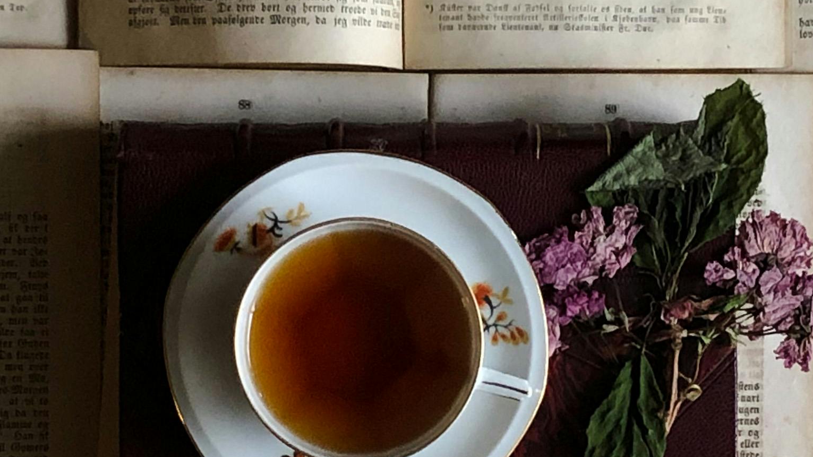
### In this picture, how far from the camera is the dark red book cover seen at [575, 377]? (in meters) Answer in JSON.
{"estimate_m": 0.647}

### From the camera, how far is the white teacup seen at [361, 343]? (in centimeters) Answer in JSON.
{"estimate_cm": 61.8}

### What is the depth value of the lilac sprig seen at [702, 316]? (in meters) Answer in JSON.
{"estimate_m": 0.645}

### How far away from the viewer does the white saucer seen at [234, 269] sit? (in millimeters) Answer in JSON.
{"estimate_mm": 628}

